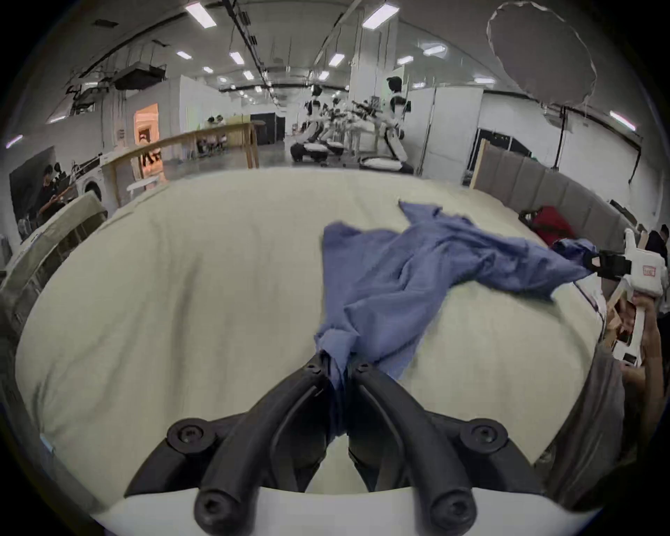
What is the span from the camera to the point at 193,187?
58.7 centimetres

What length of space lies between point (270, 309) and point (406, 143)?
4219 millimetres

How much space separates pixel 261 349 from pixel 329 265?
0.14 m

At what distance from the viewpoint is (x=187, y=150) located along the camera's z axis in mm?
4247

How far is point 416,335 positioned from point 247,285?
19.7cm

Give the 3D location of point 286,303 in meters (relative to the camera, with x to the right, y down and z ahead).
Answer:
(-0.054, 0.038, 0.211)

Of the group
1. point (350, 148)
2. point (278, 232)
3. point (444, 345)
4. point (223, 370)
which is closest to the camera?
point (223, 370)

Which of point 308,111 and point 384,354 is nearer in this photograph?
point 384,354

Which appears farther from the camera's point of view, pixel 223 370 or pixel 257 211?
pixel 257 211

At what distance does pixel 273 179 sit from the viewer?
2.141ft

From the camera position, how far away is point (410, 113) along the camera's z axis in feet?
9.40

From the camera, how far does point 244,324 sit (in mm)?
182

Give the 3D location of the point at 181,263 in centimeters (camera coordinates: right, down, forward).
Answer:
(-23.5, -0.8, 24.4)

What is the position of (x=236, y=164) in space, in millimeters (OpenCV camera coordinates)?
(-2143, -2266, 3578)

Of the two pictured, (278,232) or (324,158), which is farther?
(324,158)

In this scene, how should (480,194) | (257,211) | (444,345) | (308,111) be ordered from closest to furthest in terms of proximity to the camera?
(444,345), (257,211), (480,194), (308,111)

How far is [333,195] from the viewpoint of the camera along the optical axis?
1.720 feet

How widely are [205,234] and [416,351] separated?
380 mm

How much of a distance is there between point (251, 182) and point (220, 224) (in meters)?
0.34

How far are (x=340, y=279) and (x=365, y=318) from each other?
87 millimetres

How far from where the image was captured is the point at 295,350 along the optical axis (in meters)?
0.17

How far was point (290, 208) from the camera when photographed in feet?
1.41

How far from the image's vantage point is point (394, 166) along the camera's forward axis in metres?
2.20
